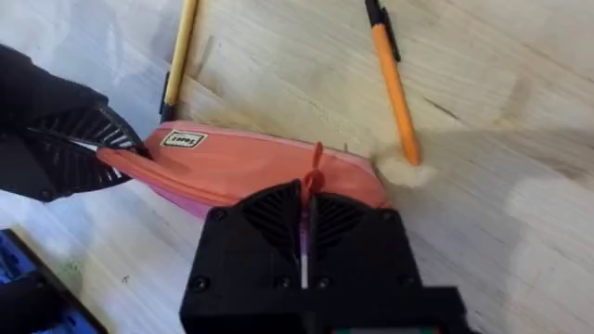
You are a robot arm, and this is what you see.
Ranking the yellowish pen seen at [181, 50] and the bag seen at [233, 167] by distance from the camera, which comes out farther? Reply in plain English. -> When the yellowish pen seen at [181, 50] and the bag seen at [233, 167] are compared by camera distance, the farther is the yellowish pen.
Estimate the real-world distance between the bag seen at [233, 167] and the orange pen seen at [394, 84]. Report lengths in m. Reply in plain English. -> The 3D distance between the bag seen at [233, 167] and the orange pen seen at [394, 84] comes to 0.138 metres.
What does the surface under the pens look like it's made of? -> It looks like pale wood, or something with a wood-grain finish.
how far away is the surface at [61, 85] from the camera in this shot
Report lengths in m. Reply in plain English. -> The photo places the surface at [61, 85] at a depth of 0.236 metres.
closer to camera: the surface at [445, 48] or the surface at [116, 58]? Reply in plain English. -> Of the two, the surface at [445, 48] and the surface at [116, 58], the one nearest the camera is the surface at [445, 48].
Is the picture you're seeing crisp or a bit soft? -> It's a bit soft, with fine details slightly blurred.
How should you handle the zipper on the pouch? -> Pull it gently along its track.
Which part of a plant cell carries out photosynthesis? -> The chloroplast
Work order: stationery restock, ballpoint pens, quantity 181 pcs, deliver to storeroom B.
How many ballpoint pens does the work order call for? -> 181 pcs
